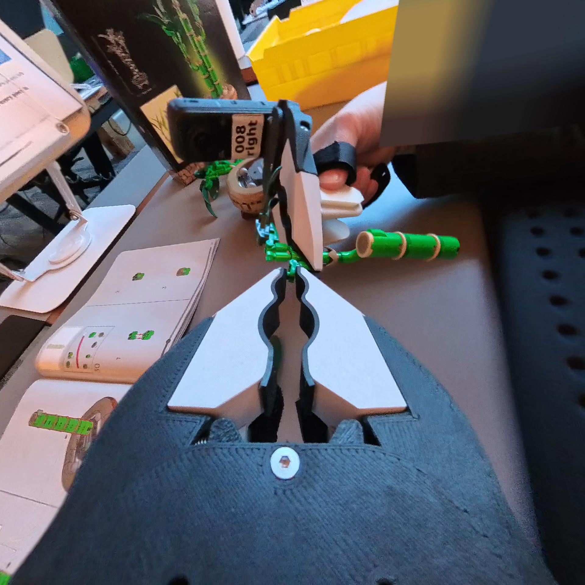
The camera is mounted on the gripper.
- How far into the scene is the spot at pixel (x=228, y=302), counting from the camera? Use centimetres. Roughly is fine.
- It's about 27 centimetres away.
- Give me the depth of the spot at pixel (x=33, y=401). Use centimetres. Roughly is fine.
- It's 26 centimetres away.
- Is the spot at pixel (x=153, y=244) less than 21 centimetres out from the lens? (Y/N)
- N
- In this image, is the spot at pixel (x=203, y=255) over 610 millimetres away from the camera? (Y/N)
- N
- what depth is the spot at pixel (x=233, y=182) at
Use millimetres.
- About 298 millimetres.
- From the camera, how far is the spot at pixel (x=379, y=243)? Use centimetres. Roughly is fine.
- I'd say 15 centimetres.
